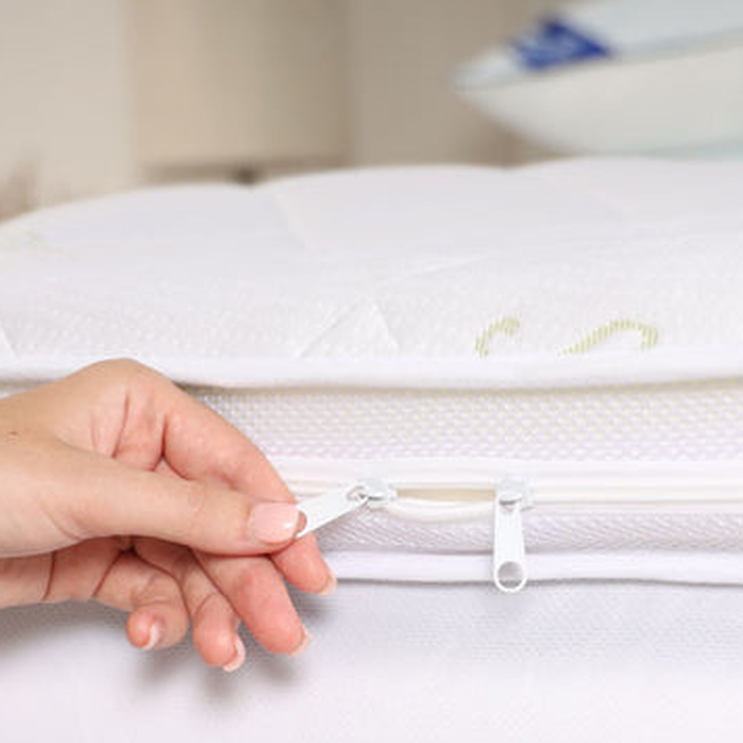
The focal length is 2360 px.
Is the camera closer to the zipper slider seen at (510, 537) than to the table lamp seen at (236, 30)?
Yep

How much distance separates the camera from the surface at (574, 84)? [centimeters]
146.0 cm

Determine the distance from the zipper slider seen at (510, 537) to the table lamp seen at (236, 30). [centimeters]
121.3 cm

